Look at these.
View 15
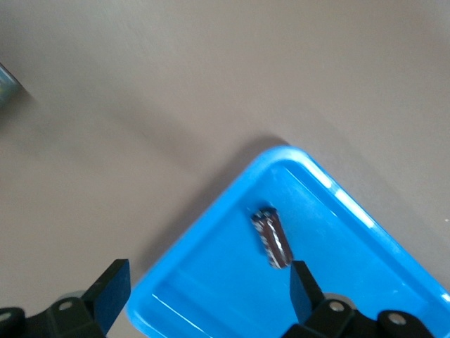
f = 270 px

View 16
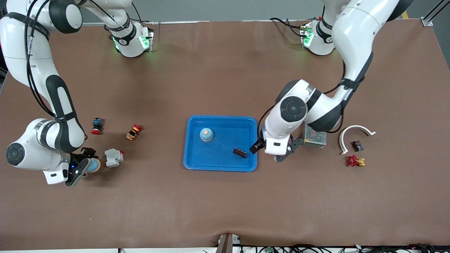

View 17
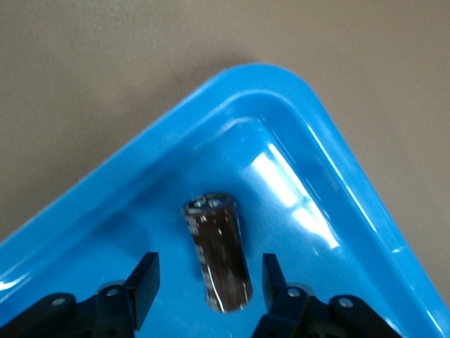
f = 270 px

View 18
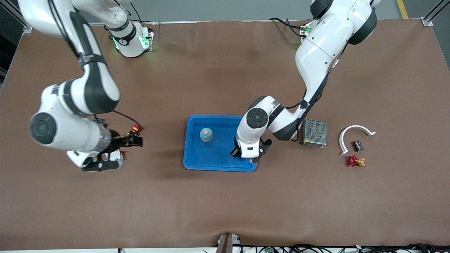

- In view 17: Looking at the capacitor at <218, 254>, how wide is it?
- 2.4cm.
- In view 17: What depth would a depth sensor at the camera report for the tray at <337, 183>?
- 13.9cm.
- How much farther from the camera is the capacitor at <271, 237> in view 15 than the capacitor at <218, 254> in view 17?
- 14.1cm.
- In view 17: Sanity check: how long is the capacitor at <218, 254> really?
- 6.7cm.
